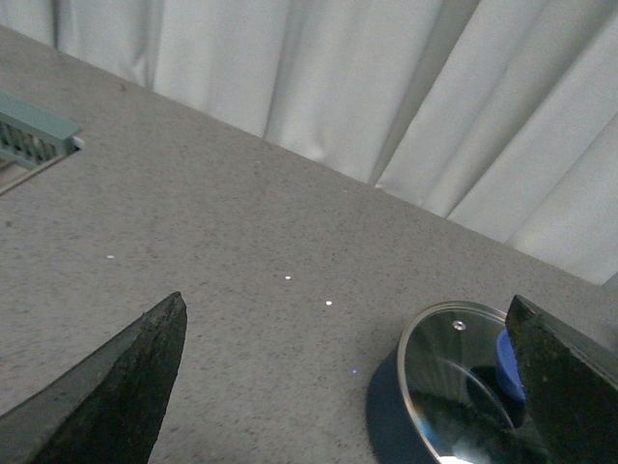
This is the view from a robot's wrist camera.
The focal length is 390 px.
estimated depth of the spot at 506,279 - 550 mm
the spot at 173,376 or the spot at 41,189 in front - the spot at 173,376
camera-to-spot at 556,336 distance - 82 mm
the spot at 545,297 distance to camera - 547 mm
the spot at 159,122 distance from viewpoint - 581 mm
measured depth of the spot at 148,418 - 81 mm
